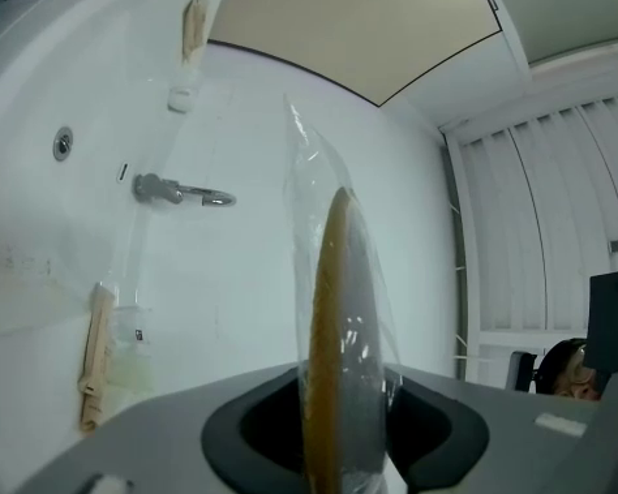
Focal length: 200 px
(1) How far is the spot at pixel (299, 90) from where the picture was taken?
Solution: roughly 825 millimeters
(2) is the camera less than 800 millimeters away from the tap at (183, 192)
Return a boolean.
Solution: true
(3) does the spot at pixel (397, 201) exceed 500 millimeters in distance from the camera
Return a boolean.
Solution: true
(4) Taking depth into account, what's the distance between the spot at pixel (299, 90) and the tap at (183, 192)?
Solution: roughly 731 millimeters
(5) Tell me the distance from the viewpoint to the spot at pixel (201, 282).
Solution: roughly 523 millimeters
